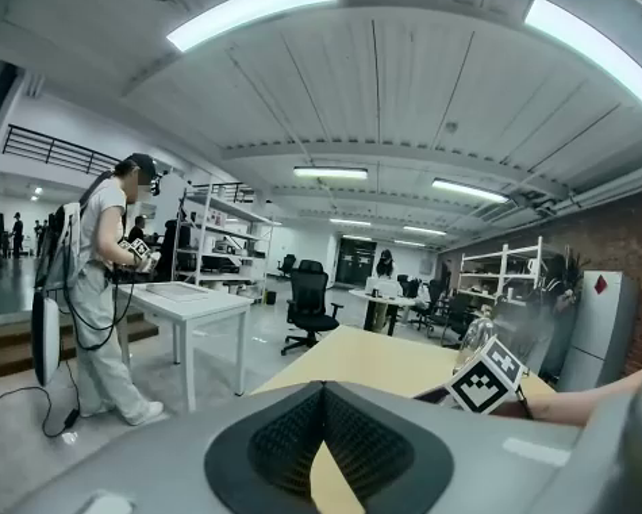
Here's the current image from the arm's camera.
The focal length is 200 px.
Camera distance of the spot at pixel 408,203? around 14.0ft
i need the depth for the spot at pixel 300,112 around 7.5ft
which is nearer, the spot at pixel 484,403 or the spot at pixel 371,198 the spot at pixel 484,403
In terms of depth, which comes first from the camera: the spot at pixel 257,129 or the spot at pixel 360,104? the spot at pixel 360,104
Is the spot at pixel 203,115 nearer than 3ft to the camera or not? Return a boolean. false
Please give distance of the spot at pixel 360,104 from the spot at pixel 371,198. around 8.5ft
